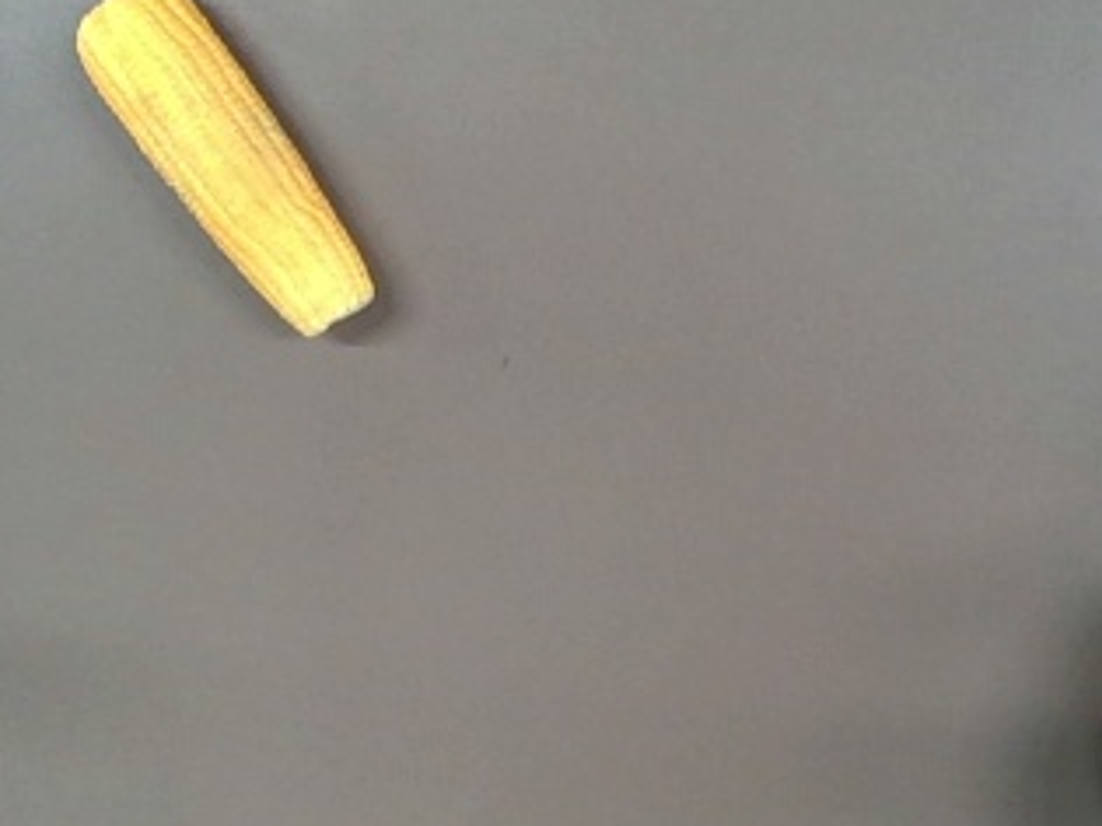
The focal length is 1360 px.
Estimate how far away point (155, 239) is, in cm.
58.2
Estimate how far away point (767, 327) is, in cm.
58.1
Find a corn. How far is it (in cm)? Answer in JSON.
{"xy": [176, 85], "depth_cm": 52.6}
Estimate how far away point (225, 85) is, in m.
0.533
